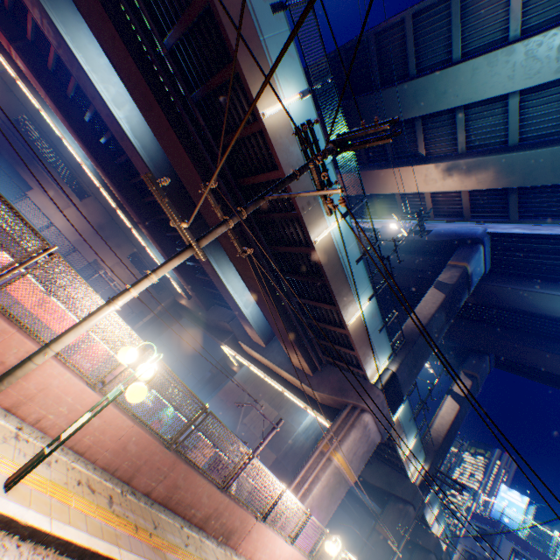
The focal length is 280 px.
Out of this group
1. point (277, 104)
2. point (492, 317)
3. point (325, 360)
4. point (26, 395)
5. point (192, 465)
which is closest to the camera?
point (26, 395)

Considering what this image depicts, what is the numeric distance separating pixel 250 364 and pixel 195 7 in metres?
22.5

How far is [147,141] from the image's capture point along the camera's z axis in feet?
49.8

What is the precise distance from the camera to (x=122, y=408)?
583cm

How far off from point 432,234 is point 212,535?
26.0 meters

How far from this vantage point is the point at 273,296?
1545 cm

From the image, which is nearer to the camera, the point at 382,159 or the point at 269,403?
the point at 382,159

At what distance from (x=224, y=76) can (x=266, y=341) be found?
18.0 m

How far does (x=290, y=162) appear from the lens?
10406 millimetres

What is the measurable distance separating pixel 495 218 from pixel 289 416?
25.2m

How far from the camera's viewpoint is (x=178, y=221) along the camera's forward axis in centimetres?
519

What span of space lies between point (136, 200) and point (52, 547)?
85.1 feet

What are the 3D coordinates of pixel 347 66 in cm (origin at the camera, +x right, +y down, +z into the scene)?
(514, -1622, 2123)

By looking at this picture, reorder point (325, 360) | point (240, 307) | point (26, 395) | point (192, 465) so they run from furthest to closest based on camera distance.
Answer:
point (240, 307)
point (325, 360)
point (192, 465)
point (26, 395)

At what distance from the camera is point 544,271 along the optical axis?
2192cm

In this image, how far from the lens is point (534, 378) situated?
2891cm

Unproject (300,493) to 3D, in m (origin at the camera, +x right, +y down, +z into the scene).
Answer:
(1.01, 10.56, 13.82)

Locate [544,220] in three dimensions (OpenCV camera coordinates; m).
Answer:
(17.68, -4.00, 18.70)

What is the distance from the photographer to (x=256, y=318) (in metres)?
21.8

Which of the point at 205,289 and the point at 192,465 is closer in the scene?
the point at 192,465

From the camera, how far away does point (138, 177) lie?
76.7 ft

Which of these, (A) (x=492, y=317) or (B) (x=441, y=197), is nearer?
(B) (x=441, y=197)

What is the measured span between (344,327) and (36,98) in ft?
104
